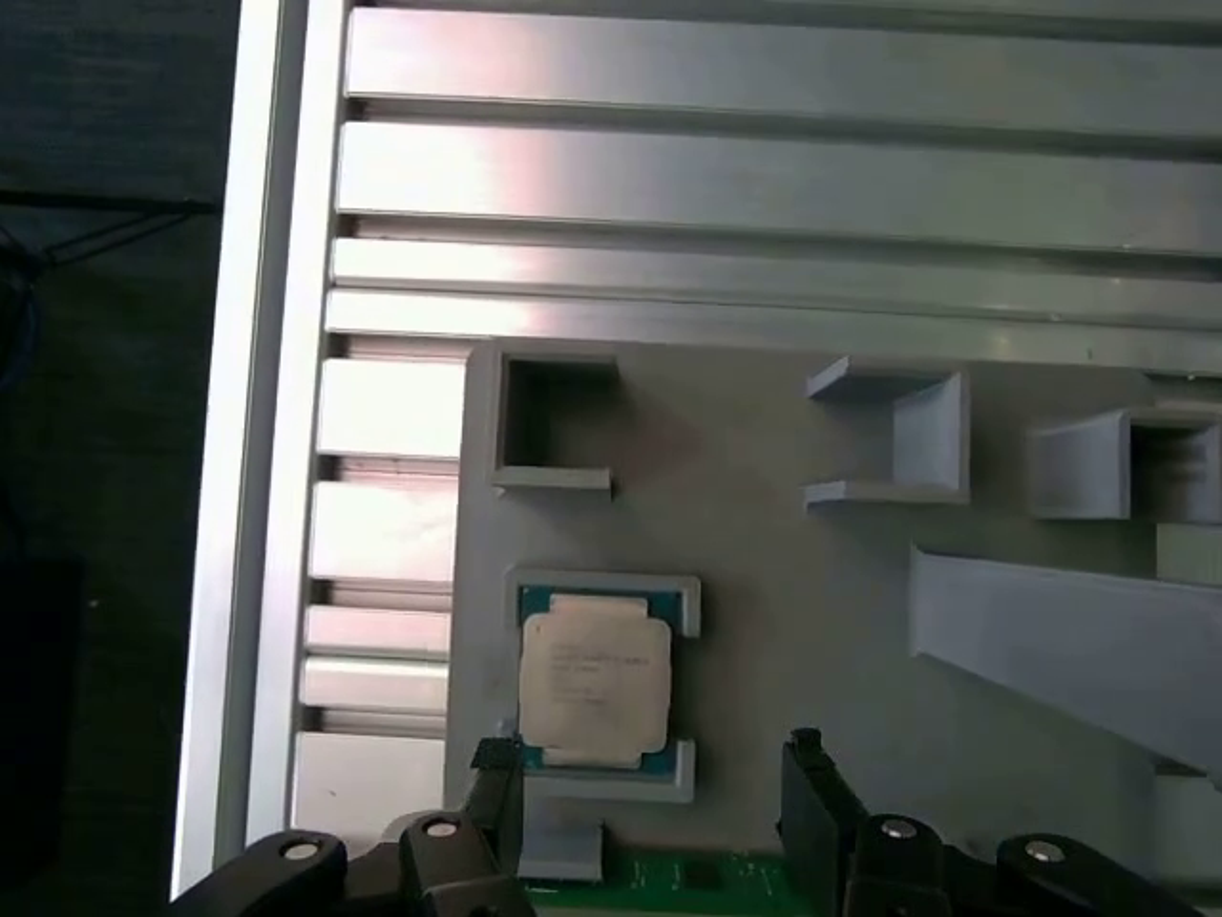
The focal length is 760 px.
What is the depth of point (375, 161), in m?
0.250
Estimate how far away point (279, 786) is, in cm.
23.8
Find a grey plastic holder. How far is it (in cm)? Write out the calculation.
Pixel: (1110, 467)
Edge pixels: (1124, 409), (1124, 518)
Apparent size = 518 − 409 = 109 px
Physical size ≈ 2.9 cm
Distance from the camera = focal length × physical size ÷ apparent size = 760 × 2.9 ÷ 109 = 20.2 cm
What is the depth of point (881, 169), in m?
0.249
